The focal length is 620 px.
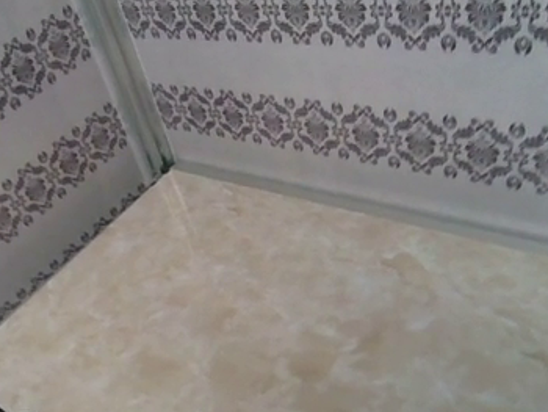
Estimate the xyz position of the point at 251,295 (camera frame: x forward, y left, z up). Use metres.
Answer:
(0.622, 0.023, -0.091)

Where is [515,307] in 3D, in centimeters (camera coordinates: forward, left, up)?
(54.6, -20.3, -8.8)

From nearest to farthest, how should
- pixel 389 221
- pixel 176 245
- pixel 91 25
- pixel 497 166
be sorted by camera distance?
pixel 497 166 → pixel 389 221 → pixel 176 245 → pixel 91 25

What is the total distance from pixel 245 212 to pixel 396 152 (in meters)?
0.184

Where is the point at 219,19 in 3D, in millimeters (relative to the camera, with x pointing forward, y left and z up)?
(694, 61, 202)

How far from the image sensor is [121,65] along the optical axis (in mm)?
809

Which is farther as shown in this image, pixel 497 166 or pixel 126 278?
pixel 126 278

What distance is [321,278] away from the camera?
0.621 meters

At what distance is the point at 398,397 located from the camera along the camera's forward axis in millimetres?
496

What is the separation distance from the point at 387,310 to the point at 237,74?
0.328 metres

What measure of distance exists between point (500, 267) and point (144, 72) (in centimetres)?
50.1

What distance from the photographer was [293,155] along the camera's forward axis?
0.755 m

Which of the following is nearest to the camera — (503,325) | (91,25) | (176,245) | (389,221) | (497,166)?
(503,325)

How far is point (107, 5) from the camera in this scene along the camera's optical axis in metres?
0.765

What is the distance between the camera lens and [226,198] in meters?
0.766

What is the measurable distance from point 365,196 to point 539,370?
0.282 metres

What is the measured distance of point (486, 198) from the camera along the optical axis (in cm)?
63.6

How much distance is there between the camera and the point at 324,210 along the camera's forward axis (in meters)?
0.706

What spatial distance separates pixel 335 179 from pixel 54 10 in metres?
0.390

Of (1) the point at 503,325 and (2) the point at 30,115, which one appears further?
(2) the point at 30,115

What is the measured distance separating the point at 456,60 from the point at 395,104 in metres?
0.078

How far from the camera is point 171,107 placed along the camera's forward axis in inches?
32.85

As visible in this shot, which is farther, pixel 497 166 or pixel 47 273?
pixel 47 273
